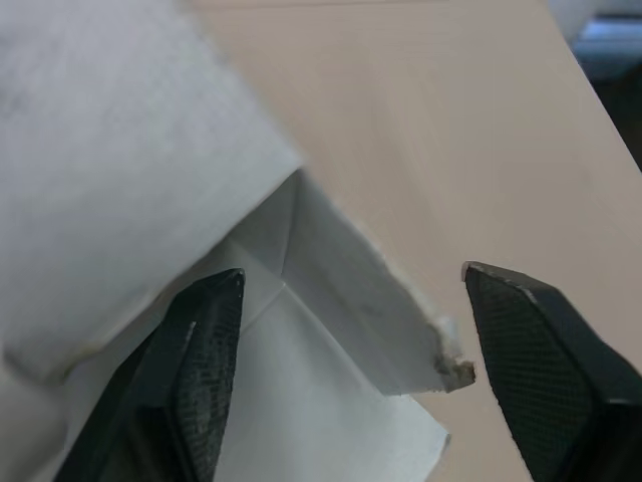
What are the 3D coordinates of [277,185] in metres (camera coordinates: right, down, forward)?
(-0.009, -0.011, 0.074)

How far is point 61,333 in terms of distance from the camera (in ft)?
0.203

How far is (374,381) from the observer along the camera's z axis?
116 millimetres

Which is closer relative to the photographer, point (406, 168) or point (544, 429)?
point (544, 429)

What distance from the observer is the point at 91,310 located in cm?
6.3

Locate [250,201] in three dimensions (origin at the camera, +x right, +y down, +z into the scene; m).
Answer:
(-0.013, -0.008, 0.072)

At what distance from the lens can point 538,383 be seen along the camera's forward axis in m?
0.068

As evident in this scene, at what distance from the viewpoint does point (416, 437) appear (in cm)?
11.6

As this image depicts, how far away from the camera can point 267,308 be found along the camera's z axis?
123mm

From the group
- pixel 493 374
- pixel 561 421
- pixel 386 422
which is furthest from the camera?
pixel 386 422

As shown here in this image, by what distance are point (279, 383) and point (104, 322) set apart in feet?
0.205

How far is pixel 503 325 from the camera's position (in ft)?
0.264

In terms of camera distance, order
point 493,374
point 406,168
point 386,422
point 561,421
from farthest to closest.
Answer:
point 406,168 > point 386,422 > point 493,374 > point 561,421

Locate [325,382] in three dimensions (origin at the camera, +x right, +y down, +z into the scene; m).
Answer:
(0.001, 0.041, 0.118)

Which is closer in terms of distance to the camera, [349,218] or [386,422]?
[349,218]

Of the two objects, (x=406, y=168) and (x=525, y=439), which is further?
(x=406, y=168)

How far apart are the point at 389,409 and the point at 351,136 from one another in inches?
3.99

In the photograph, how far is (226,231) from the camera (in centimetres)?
7.4

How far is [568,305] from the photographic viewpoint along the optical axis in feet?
0.229

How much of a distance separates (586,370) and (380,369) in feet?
0.182

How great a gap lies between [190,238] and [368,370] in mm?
69

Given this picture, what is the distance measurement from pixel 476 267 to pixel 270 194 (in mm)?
52

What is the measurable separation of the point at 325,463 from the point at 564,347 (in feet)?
0.244
